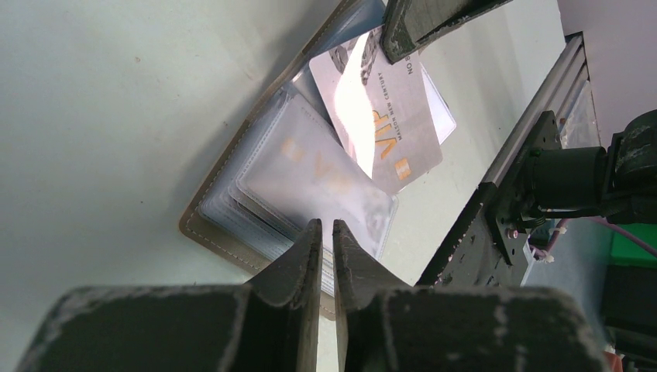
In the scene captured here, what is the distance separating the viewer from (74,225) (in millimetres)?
115

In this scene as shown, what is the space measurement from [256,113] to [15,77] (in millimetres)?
84

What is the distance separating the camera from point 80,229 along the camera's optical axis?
11.6 cm

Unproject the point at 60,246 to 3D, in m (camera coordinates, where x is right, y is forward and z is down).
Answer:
(-0.092, 0.112, 0.020)

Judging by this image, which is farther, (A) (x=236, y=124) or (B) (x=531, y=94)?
(B) (x=531, y=94)

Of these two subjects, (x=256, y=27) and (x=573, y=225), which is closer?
(x=256, y=27)

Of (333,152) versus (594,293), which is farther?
(594,293)

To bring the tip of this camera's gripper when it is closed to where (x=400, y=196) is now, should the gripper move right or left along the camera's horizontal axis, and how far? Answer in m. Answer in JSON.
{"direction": "right", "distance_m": 0.049}

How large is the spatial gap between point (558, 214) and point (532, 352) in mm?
370

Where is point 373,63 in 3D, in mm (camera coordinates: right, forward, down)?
(21, 159, -60)

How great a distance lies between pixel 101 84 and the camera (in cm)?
11.9

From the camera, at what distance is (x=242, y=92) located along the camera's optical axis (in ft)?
0.507

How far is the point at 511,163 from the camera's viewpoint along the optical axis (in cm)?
34.0

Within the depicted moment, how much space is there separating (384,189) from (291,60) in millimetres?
85

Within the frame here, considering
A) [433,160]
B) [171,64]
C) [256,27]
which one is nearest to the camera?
[171,64]

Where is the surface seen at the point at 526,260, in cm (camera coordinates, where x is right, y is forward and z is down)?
(21.1, 35.6, 7.9)

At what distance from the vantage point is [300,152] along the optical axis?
0.500 ft

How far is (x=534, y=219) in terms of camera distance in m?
0.342

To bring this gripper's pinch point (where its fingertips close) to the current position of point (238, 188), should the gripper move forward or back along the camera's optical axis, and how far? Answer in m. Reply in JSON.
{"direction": "back", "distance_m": 0.018}

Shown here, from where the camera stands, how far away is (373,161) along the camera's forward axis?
0.178 metres

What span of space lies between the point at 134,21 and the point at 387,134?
12.3cm

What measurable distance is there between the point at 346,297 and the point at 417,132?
13.9 cm

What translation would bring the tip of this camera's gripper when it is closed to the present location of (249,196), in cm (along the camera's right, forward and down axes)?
(-3.1, -1.5, -1.4)

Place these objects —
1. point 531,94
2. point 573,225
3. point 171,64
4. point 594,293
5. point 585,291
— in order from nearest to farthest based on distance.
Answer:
point 171,64 → point 531,94 → point 573,225 → point 585,291 → point 594,293

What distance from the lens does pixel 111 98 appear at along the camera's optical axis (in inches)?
4.78

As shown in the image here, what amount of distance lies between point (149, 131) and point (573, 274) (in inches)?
22.23

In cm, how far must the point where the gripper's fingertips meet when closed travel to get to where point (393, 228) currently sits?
8.6
